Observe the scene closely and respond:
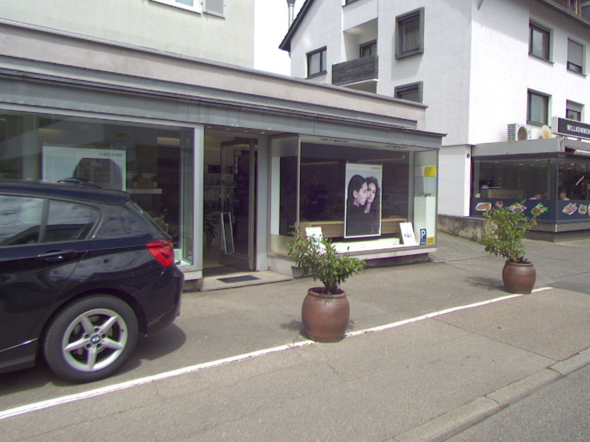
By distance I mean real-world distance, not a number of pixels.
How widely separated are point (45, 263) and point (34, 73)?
11.0 feet

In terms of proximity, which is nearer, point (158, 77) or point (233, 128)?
point (158, 77)

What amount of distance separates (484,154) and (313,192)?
7.82 meters

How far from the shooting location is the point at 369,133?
7.90m

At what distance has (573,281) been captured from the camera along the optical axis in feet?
25.0

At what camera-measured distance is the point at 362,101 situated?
868 cm

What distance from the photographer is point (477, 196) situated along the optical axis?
1578 centimetres

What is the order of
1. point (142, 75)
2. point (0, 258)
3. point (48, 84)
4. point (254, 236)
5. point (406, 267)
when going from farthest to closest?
point (406, 267) > point (254, 236) > point (142, 75) > point (48, 84) > point (0, 258)

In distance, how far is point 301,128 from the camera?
7.08 m

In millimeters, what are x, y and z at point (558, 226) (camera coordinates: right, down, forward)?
(7923, 158, 13489)

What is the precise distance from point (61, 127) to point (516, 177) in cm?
2286

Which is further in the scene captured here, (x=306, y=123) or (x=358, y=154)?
(x=358, y=154)

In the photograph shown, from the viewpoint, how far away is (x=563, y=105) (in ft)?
63.4

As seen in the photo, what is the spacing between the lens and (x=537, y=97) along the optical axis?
19.0 meters

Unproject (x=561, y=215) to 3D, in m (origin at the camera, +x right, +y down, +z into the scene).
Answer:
(8.04, -0.17, 13.56)

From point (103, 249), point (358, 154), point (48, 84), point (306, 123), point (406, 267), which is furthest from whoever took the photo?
point (358, 154)

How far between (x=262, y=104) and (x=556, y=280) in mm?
5742

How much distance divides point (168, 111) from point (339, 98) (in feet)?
11.6

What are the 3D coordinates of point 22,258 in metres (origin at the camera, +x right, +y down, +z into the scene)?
(-1.79, 0.23, 3.24)

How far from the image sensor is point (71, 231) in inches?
154

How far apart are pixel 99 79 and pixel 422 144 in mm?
5572

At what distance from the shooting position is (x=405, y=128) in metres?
8.31
